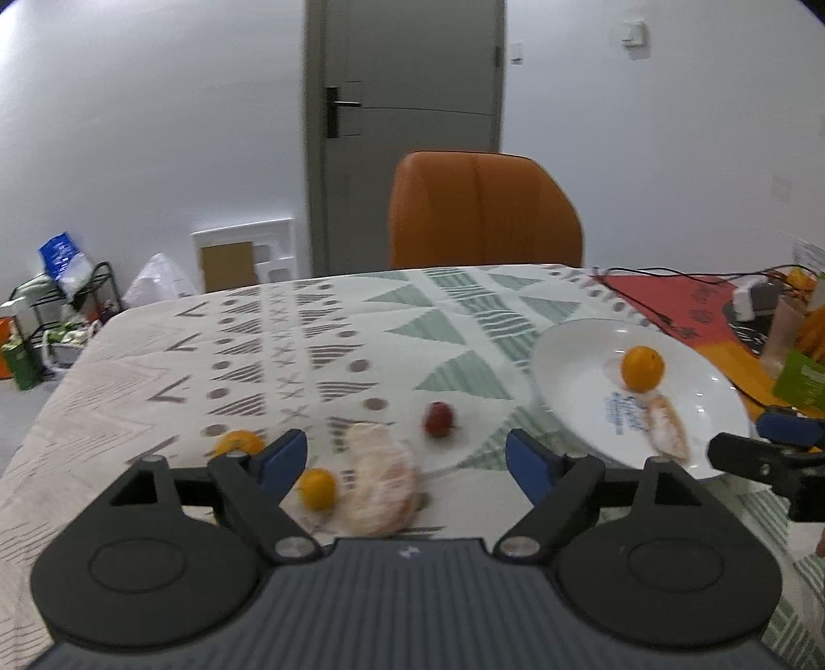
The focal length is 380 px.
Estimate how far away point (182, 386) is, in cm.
29.8
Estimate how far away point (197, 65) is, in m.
1.077
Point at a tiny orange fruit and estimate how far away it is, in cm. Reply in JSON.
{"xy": [643, 364], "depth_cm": 29.8}
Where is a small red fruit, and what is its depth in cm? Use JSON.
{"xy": [439, 417], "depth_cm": 26.2}
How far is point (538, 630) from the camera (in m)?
0.039
